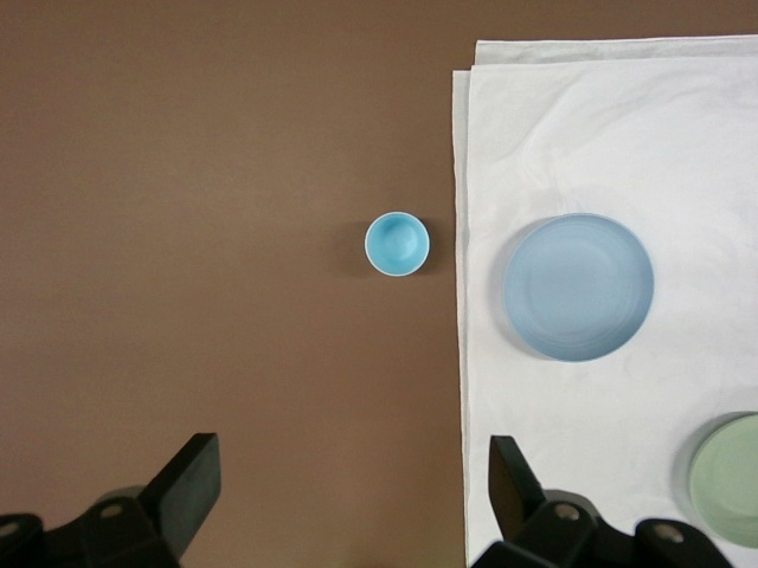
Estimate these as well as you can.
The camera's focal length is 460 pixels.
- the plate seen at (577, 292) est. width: 195 millimetres
